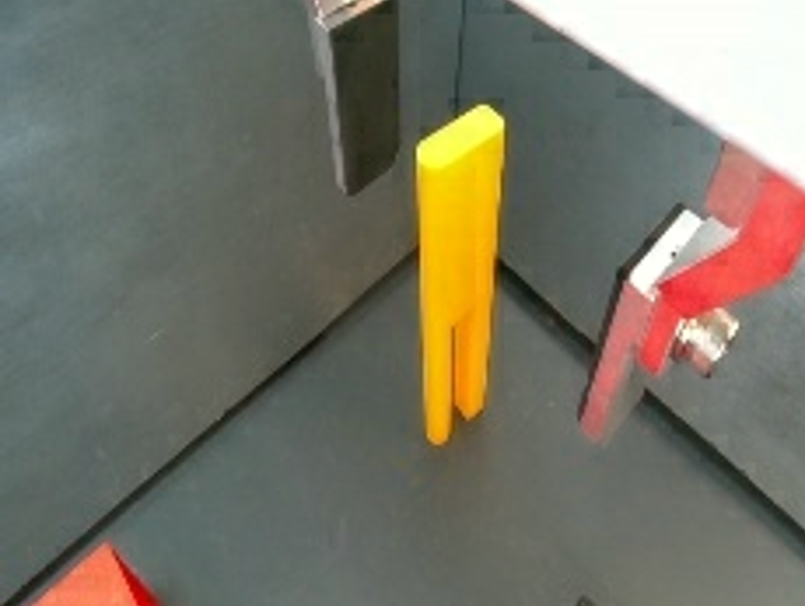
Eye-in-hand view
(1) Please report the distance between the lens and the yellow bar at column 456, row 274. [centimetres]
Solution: 24.9 centimetres
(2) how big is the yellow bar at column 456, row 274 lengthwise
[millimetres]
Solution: 151 millimetres
